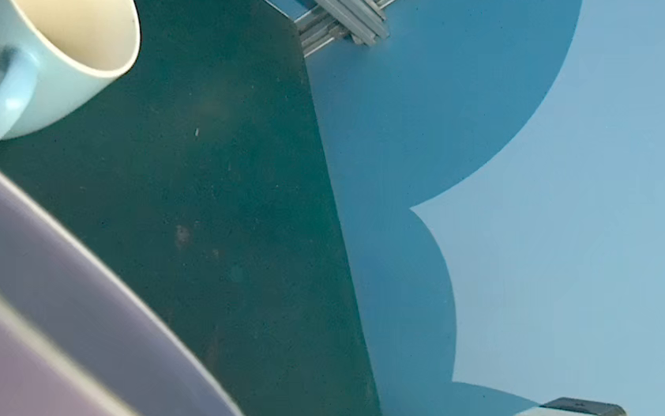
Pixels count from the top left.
<question>From this vantage point, how far off is the surface at (466, 40)? [inches] No need to be exact.</question>
<answer>About 28in</answer>
<question>Can you tell me which is farther away, the surface at (583, 415) or the surface at (568, 342)?</question>
<answer>The surface at (568, 342)</answer>
<question>What's the z-distance of the surface at (264, 39) from the camera? [inches] No need to be exact.</question>
<answer>About 26in</answer>
<question>How much distance separates the camera from the surface at (165, 53)? [inches] No need to be exact.</question>
<answer>About 19in</answer>
<question>Let me know the depth of the surface at (289, 38). [inches] No need to be exact.</question>
<answer>About 28in</answer>
